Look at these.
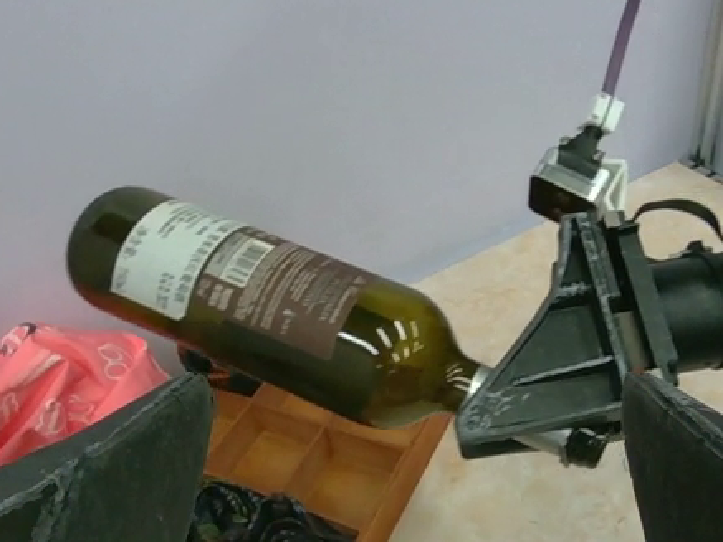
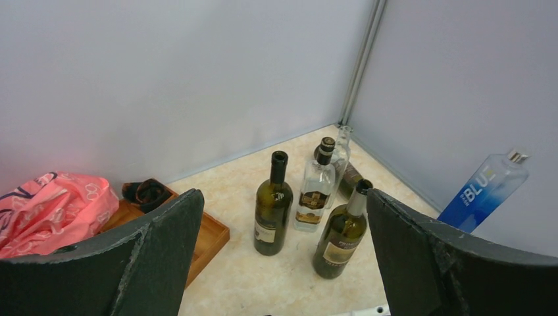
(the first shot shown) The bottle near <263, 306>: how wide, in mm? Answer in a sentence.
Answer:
The span of the bottle near <263, 306> from edge to edge is 69 millimetres.
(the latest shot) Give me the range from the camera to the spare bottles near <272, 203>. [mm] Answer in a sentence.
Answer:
Looking through the camera, the spare bottles near <272, 203> is about 542 millimetres away.
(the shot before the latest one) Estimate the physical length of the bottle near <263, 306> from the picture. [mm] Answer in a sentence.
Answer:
The object referred to as the bottle near <263, 306> is roughly 224 millimetres long.
